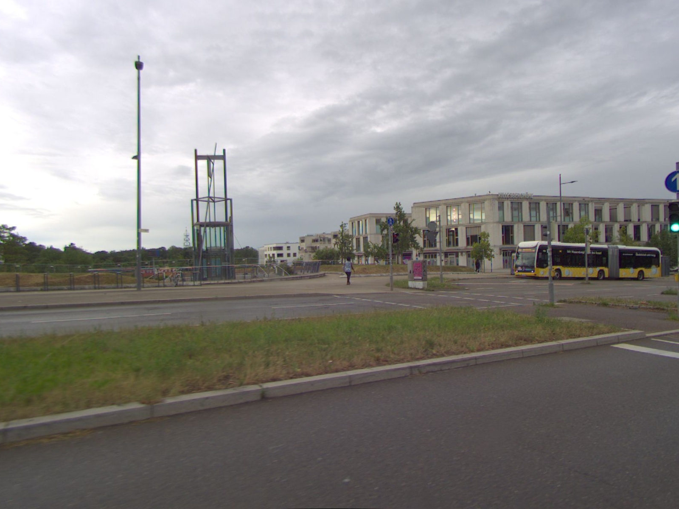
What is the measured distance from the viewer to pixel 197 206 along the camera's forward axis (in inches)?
1538

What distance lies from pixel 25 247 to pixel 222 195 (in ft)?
177

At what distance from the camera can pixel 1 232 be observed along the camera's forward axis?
69255mm

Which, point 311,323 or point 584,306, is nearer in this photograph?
point 311,323

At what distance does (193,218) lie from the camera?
3776 centimetres

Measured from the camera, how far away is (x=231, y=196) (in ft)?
130

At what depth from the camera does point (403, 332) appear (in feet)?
23.9

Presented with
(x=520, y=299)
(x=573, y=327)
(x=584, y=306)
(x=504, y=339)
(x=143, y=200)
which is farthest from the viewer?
(x=143, y=200)

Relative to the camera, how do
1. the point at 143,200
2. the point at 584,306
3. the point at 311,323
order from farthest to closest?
the point at 143,200, the point at 584,306, the point at 311,323

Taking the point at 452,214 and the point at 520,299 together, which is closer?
the point at 520,299

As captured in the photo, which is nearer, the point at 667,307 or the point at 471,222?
the point at 667,307

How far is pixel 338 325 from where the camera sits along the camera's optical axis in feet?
25.7

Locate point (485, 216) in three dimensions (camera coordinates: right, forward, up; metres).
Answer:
(25.37, 72.80, 6.34)

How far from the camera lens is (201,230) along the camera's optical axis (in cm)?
3403

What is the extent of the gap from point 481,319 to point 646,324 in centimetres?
428

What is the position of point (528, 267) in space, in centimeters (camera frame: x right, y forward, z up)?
(1694, 3751, -114)

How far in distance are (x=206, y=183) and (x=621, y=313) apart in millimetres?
33361

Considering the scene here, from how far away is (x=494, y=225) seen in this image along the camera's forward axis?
72.6 metres

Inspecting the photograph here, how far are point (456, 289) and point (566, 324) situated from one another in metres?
11.5

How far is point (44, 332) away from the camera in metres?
6.59

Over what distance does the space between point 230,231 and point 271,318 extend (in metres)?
32.0

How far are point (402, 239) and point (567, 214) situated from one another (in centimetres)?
4472

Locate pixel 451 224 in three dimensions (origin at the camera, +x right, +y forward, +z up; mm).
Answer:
(20536, 76666, 5265)
